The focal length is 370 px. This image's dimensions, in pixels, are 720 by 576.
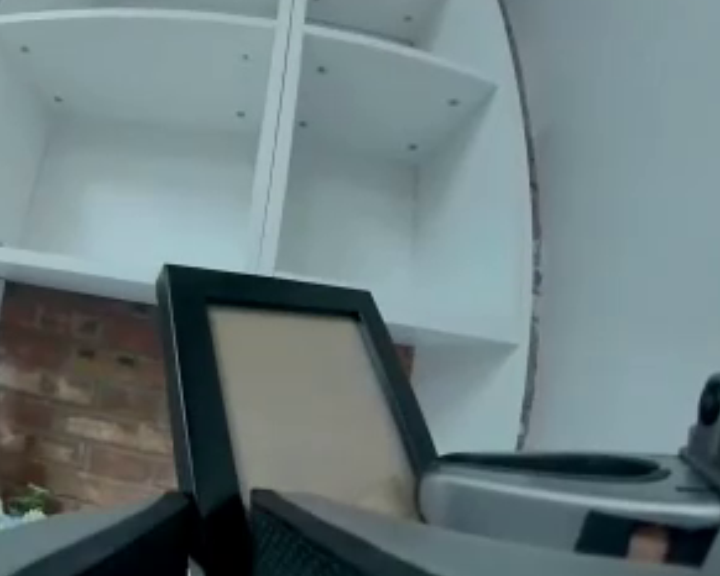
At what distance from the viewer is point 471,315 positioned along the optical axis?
1.611 feet

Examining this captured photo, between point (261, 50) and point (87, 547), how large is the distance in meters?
0.513

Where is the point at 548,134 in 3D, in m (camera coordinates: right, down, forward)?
(0.444, -0.344, 0.856)

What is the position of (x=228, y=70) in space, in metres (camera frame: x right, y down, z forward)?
(-0.158, -0.300, 0.448)

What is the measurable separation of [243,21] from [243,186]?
0.266 metres

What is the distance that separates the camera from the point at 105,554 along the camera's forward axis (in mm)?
53

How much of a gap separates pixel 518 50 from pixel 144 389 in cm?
120.9

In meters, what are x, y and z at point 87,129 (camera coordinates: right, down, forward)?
(-0.453, -0.295, 0.511)

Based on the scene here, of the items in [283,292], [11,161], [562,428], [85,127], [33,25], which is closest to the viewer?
[283,292]

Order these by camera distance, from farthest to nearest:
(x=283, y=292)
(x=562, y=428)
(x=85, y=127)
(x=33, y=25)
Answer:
(x=562, y=428), (x=85, y=127), (x=33, y=25), (x=283, y=292)

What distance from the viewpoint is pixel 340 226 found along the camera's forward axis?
0.636 meters

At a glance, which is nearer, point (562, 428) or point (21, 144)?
point (21, 144)

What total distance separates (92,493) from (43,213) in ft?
1.675

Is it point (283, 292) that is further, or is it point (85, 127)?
point (85, 127)

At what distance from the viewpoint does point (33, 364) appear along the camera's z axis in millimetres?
474

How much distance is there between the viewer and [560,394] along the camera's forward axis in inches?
28.46

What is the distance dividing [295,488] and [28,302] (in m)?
0.663

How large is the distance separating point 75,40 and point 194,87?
18.0cm

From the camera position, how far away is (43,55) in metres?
0.349

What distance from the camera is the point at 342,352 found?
0.166 metres

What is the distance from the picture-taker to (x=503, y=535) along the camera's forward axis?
110mm

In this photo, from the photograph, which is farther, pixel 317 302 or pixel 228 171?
pixel 228 171

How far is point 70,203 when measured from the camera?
1.592 feet
